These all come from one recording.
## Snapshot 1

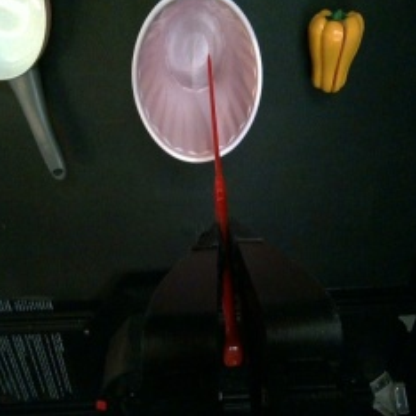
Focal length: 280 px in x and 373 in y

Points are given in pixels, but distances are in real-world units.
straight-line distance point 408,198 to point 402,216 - 2.2 centimeters
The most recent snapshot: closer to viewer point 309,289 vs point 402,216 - Point 309,289
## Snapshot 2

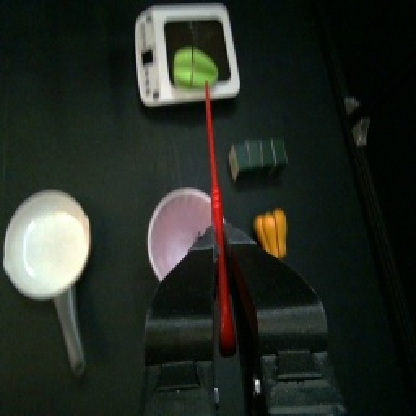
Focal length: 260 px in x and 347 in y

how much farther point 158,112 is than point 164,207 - 7.3 centimeters
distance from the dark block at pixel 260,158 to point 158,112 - 18.0 centimeters
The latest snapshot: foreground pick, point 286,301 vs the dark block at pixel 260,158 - Point 286,301
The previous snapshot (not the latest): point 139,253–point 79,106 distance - 16.8 centimeters
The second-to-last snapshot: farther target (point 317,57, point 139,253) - Point 139,253
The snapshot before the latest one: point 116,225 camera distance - 38.8 centimeters
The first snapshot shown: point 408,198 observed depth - 39.0 centimeters
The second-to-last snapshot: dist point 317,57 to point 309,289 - 27.2 centimeters
